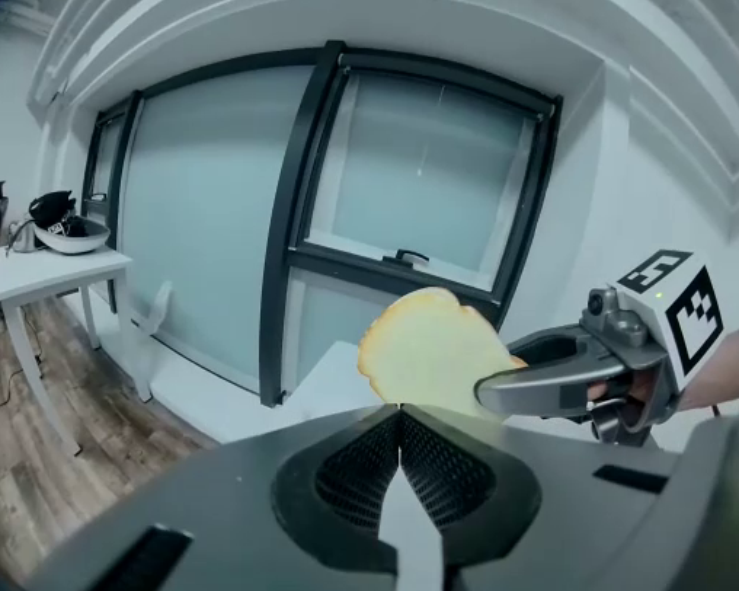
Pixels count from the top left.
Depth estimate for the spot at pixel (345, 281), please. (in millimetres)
899 mm

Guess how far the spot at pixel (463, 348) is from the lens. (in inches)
5.9 in

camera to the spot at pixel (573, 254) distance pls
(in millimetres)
410 mm

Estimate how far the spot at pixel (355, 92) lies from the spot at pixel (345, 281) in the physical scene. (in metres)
0.768 m

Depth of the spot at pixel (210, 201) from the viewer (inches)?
36.6 in

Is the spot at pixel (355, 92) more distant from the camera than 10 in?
yes

